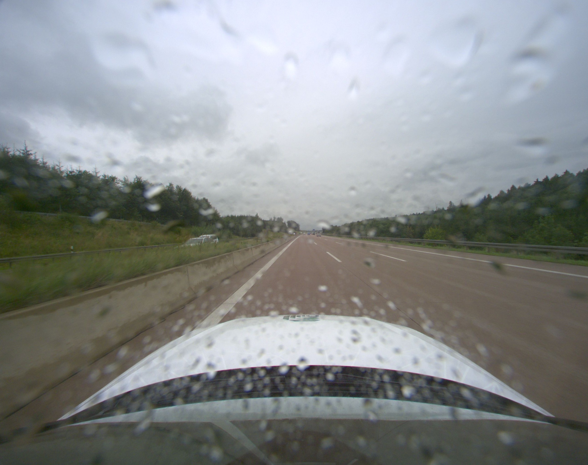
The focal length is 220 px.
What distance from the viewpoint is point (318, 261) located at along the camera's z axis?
11.8 meters

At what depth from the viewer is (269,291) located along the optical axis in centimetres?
582

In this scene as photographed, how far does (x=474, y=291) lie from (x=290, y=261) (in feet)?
26.5

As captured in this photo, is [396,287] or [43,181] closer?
[396,287]

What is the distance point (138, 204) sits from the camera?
172 feet

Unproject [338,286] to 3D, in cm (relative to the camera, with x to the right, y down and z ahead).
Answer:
(114, 154, 625)

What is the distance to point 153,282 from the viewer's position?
4.09 m

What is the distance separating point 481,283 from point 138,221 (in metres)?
62.9

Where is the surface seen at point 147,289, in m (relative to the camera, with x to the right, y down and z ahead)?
(-2.66, 1.02, 3.89)

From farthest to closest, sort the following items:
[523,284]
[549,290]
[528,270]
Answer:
1. [528,270]
2. [523,284]
3. [549,290]

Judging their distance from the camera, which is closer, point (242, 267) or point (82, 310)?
point (82, 310)

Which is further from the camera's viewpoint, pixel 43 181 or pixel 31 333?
pixel 43 181

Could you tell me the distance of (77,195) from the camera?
131 ft

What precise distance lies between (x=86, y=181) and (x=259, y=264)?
51.6 m

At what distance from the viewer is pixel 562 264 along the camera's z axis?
32.4 ft

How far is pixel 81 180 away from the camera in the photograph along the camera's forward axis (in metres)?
42.3

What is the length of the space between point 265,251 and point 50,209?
4257 centimetres

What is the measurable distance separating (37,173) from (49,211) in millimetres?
6023

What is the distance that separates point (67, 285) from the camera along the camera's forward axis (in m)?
2.74

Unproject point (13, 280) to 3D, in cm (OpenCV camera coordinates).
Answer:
(-391, 67, 302)

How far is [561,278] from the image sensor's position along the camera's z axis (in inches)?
275

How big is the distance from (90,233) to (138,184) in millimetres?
28500

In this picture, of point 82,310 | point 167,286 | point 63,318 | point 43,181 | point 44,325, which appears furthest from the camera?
point 43,181
